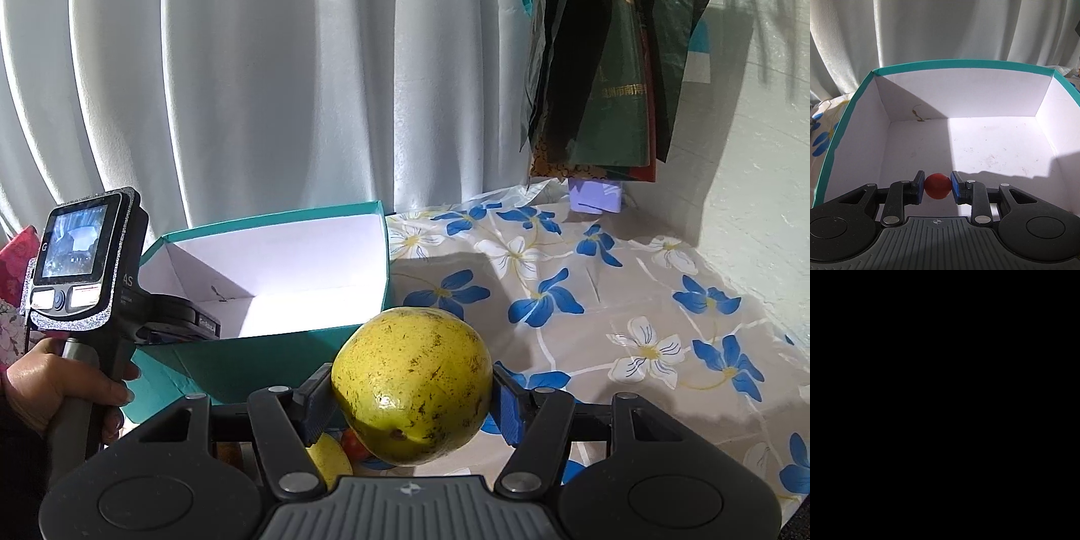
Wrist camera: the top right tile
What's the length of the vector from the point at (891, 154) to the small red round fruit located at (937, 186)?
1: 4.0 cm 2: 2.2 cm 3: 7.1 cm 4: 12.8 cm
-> 4
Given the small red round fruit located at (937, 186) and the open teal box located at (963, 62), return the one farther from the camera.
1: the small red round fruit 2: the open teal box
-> 2
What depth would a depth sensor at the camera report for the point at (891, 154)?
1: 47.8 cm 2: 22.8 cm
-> 2
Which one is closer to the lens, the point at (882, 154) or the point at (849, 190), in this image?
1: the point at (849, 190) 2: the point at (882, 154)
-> 1
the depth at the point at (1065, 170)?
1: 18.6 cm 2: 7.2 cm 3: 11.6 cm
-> 1
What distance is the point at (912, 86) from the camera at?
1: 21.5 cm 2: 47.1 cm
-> 1
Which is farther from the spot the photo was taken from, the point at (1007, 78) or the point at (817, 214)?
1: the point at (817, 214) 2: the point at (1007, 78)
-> 2
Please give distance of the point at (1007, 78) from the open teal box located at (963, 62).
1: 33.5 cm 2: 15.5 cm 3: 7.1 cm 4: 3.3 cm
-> 3
